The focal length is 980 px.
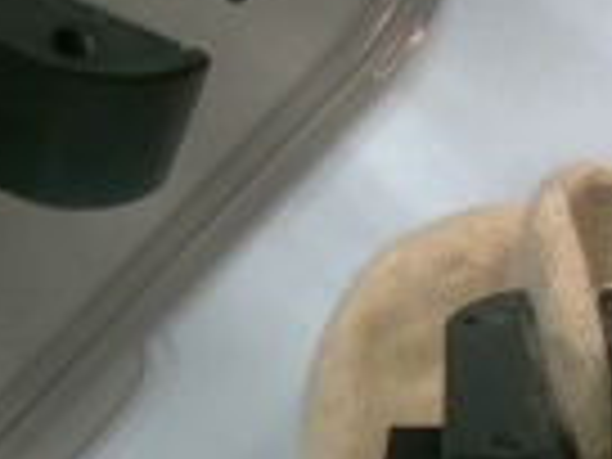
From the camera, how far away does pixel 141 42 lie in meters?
0.094

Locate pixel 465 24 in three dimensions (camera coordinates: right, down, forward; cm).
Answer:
(2.8, -3.6, 17.2)

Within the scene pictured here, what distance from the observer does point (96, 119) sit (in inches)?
3.72

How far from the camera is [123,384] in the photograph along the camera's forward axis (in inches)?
6.87

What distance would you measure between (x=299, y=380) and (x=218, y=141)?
0.159ft

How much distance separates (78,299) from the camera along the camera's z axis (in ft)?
0.605

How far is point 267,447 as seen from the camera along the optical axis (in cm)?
15.9

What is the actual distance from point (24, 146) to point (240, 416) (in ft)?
0.252

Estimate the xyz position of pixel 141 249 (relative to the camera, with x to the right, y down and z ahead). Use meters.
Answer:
(-0.028, 0.004, 0.182)

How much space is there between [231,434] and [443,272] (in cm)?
6.5

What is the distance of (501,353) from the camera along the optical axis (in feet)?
0.281

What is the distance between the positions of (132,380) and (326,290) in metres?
0.038

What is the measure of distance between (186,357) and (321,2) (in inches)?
2.70

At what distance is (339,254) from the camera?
6.55 inches

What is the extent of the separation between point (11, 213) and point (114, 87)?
0.115 meters

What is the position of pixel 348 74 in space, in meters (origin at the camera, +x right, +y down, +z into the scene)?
(0.008, -0.027, 0.175)

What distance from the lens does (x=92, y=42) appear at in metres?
0.092

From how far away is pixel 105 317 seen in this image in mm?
180
